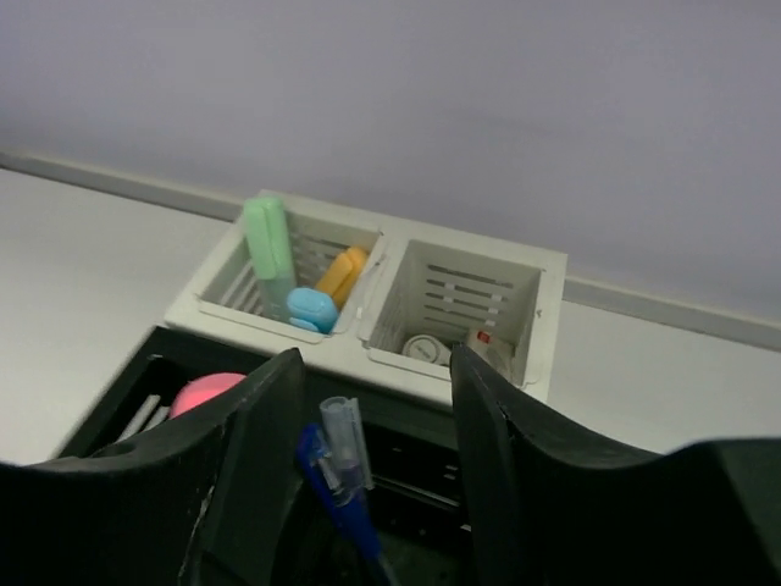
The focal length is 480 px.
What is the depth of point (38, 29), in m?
0.42
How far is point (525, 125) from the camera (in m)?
0.35
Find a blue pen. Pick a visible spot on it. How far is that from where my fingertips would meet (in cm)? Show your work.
Where the fingertips would meet: pixel (375, 359), depth: about 14.9 cm
Blue pen: pixel (343, 506), depth: about 19.2 cm
Forward = object depth - fingertip depth = 19.2 - 14.9 = 4.3 cm
Right of the fingertips: about -1.4 cm
Down from the fingertips: about 6.4 cm
Total distance = sqrt(forward^2 + right^2 + down^2) = sqrt(4.3^2 + (-1.4)^2 + 6.4^2) = 7.8 cm
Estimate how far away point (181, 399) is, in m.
0.18
